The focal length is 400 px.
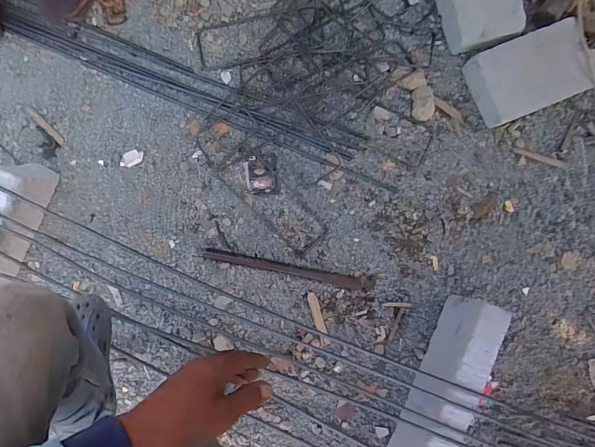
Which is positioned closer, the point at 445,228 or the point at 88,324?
the point at 88,324

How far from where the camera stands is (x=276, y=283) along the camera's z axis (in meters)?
1.106

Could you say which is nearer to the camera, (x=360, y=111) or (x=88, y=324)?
(x=88, y=324)

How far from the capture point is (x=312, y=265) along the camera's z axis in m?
1.122

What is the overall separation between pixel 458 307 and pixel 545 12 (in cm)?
89.0

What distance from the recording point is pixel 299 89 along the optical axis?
1159 mm

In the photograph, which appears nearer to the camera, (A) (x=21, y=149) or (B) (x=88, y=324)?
(B) (x=88, y=324)

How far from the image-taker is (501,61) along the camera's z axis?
116.8 cm

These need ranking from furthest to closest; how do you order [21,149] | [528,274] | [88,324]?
[528,274], [21,149], [88,324]

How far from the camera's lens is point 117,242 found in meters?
1.064

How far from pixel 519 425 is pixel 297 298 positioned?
0.695m

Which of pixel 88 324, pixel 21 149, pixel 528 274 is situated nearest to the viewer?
pixel 88 324

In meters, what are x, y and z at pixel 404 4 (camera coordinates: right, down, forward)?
(0.305, -0.632, 1.223)

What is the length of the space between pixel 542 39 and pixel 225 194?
947 mm

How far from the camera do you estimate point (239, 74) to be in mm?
1149

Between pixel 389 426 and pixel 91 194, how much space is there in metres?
1.040

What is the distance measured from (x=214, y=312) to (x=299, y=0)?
919mm

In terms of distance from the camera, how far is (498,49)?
1172 millimetres

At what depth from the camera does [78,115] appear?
1083mm

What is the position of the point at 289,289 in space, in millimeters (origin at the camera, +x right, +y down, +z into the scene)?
(-24, 184, 1108)

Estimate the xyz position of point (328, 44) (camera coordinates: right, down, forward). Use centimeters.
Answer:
(8.4, -50.9, 117.9)

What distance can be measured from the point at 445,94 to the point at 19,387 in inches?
47.87

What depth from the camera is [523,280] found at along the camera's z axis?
117.3 centimetres
